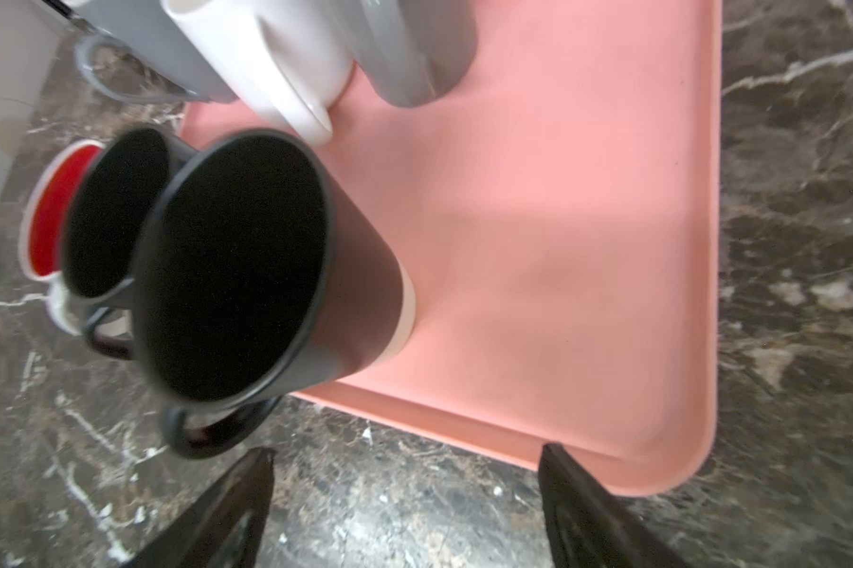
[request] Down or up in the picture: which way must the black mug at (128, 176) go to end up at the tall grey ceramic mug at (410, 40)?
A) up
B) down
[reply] A
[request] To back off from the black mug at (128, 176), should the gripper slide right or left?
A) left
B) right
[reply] B
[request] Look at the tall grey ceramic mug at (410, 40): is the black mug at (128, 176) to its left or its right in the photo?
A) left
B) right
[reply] A
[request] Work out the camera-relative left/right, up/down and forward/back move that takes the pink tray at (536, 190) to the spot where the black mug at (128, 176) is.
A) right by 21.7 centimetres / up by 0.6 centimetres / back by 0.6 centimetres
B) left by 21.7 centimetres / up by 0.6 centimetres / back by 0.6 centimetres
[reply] B
